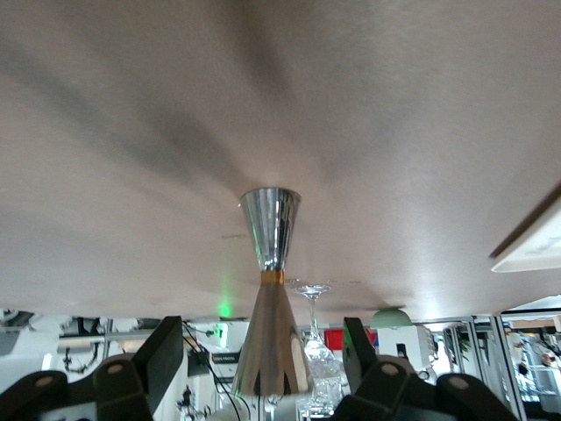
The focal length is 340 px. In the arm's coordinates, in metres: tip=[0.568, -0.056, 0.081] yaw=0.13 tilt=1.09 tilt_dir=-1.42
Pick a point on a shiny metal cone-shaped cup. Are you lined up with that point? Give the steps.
Shiny metal cone-shaped cup: pixel (273, 364)
Where the gripper would land, going straight down: (261, 342)
Error right in the image ≈ 0.006 m
Error up in the image ≈ -0.004 m
Image right, in the arm's axes = (cos(yaw), sin(yaw)) = (cos(0.13), sin(0.13)) = (0.992, 0.130)
Image up, in the arm's axes = (-sin(yaw), cos(yaw)) = (-0.130, 0.992)
Move = error right × image right + error up × image up = 0.006 × (0.992, 0.130) + (-0.004) × (-0.130, 0.992) = (0.006, -0.003) m
Target = tip + move = (0.568, -0.056) + (0.006, -0.003) = (0.574, -0.059) m
Length of the move = √(0.006² + (-0.003)²) = 0.007 m
Lined up (within 0.02 m)? 0.007 < 0.02, so yes
